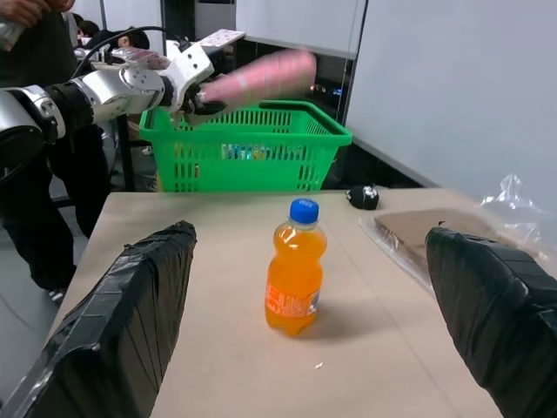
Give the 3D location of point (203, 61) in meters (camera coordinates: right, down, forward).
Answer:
(-0.098, -0.204, 0.470)

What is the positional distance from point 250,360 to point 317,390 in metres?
0.071

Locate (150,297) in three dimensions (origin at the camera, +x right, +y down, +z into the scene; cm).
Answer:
(-2.5, 1.8, 6.8)

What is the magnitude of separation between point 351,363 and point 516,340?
0.317 metres

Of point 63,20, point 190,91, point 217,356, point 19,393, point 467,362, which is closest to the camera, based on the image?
point 19,393

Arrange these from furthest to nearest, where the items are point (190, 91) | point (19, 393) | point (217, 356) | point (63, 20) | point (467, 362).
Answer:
point (63, 20) > point (190, 91) > point (217, 356) > point (467, 362) > point (19, 393)

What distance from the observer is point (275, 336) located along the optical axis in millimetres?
373

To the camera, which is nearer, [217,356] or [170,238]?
[170,238]

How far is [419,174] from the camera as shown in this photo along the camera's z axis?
1022mm

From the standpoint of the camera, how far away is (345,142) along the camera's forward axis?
67.4 centimetres

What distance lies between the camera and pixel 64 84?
1.303ft

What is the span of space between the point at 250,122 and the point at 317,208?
59.9 cm

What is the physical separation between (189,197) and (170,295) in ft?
1.907

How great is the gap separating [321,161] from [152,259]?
643 mm

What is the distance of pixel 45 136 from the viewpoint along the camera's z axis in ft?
1.219

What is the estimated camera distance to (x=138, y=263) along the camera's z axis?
0.071m

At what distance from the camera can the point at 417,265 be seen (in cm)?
48.0

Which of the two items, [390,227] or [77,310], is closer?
[77,310]

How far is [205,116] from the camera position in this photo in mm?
536

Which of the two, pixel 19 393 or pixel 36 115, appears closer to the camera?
pixel 19 393

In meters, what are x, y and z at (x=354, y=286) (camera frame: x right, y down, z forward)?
(0.106, 0.103, 0.455)

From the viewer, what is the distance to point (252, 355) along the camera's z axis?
35.0 cm

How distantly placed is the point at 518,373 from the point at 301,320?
0.309 m
